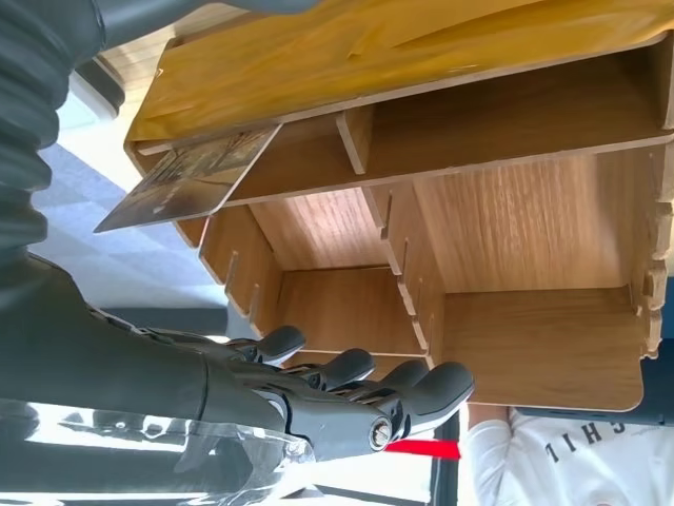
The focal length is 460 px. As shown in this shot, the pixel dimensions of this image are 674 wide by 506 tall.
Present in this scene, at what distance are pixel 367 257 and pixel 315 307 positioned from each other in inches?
1.62

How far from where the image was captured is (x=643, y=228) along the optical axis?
167 millimetres

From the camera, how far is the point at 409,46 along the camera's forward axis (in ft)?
0.46

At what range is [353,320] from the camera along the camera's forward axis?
246mm

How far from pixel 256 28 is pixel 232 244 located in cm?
10.6

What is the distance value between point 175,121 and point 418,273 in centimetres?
12.4

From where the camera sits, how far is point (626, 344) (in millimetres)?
204

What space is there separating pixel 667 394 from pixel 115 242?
2.68m

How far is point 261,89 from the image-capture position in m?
0.17

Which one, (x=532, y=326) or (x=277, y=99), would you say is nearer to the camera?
(x=277, y=99)

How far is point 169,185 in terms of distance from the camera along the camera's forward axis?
0.503ft

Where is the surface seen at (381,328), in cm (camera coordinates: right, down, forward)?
(2.4, 3.9, 23.6)

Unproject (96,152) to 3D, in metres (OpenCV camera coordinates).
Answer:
(-0.166, -0.069, 0.317)

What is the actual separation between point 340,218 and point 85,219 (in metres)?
2.44

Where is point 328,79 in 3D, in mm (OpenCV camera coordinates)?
(-3, -58, 152)

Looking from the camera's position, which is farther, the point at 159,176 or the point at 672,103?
the point at 159,176

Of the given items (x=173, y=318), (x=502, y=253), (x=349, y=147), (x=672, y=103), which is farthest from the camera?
(x=173, y=318)

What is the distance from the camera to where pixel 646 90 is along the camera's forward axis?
13.2cm

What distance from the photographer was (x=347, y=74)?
0.15m

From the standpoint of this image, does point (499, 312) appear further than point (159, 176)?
Yes

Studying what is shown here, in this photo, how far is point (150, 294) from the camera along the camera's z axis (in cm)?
333.8

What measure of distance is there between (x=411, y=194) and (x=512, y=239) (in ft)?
0.18

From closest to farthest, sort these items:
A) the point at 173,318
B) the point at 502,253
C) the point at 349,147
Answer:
the point at 349,147
the point at 502,253
the point at 173,318
